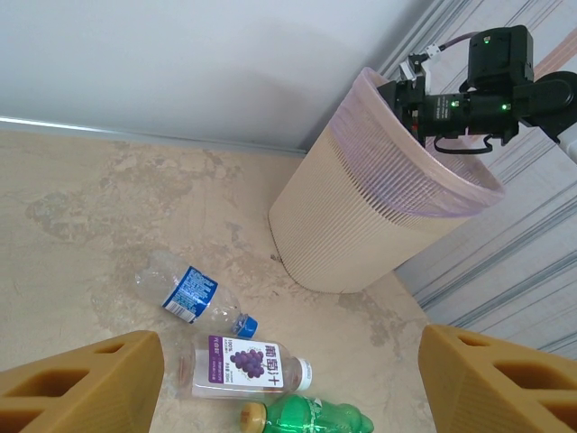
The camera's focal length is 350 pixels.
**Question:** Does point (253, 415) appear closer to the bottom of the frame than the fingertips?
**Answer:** Yes.

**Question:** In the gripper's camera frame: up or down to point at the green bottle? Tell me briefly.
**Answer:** Down.

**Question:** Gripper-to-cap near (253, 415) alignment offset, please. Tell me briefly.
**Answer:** 1.3in to the left and 10.7in down in the gripper frame.

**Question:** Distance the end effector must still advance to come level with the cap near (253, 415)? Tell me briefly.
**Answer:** 6.4in in the pointing direction.

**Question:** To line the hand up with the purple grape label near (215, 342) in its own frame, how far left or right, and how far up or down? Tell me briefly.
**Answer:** You'd move 3.2in to the left and 9.0in down.

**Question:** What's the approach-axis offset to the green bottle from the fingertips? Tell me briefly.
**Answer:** 6.8in along the approach axis.

